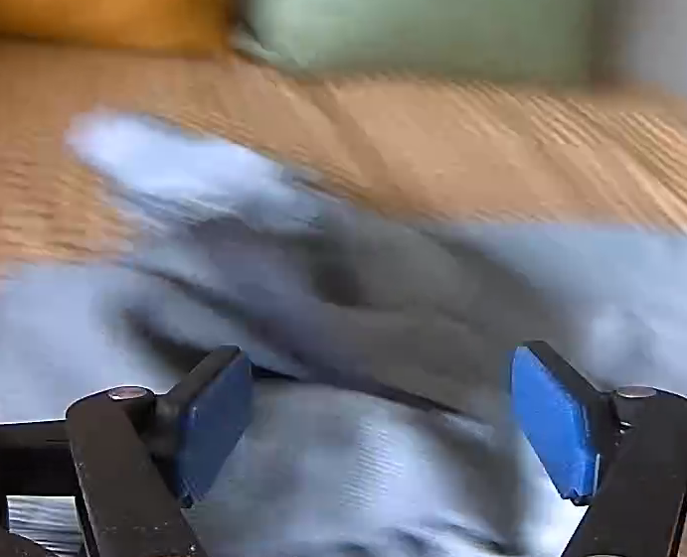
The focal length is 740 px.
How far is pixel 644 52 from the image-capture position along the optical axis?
89.5 centimetres

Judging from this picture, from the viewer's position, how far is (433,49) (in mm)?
709

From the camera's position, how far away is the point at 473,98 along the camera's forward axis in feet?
2.316

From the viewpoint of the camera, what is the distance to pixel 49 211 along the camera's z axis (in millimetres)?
444

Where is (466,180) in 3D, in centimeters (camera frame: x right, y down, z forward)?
(9.9, -7.8, 58.3)

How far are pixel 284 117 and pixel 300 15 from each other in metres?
0.134

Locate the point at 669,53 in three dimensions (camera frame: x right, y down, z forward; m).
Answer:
(0.445, -0.300, 0.902)

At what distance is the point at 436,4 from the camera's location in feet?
2.233

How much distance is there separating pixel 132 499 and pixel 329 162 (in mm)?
506

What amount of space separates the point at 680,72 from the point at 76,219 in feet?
2.742

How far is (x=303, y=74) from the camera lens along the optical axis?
2.266 ft

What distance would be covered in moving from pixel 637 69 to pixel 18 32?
751 millimetres

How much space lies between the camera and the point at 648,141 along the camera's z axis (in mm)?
714

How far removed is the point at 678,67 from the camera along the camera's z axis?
918 millimetres

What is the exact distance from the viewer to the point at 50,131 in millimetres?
515

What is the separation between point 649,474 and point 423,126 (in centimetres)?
58.6

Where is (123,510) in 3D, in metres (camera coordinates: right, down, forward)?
(-0.024, 0.026, 0.075)

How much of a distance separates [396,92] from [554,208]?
0.677 ft
